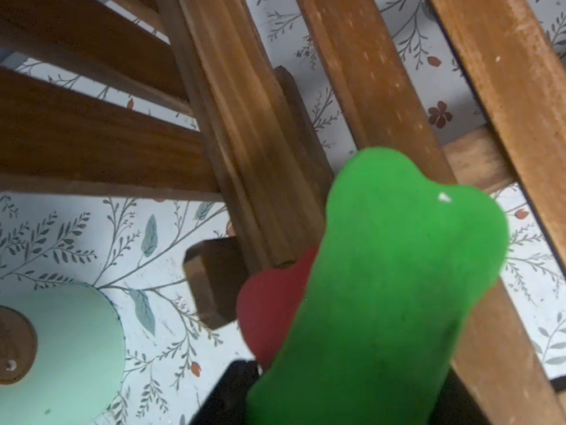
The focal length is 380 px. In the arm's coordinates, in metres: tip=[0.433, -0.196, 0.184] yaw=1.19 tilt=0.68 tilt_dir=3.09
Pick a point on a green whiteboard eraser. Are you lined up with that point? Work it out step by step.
Green whiteboard eraser: at (371, 322)
Where the gripper would land if lowered vertically: (333, 376)
Offset right in the image ~ 0.014 m
Offset up in the image ~ 0.017 m
Image right, in the arm's axes = (cos(yaw), sin(yaw)) = (cos(1.19), sin(1.19)) = (0.372, 0.928)
Image up, in the arm's axes = (-sin(yaw), cos(yaw)) = (-0.928, 0.372)
Move = offset right * image right + offset up * image up = 0.014 * (0.372, 0.928) + 0.017 * (-0.928, 0.372) = (-0.011, 0.019) m
Goal = tip + move = (0.433, -0.196) + (-0.011, 0.019) = (0.422, -0.177) m
Length of the move = sqrt((-0.011)**2 + 0.019**2) = 0.022 m
Lined up (within 0.02 m)? 0.022 >= 0.02, so no
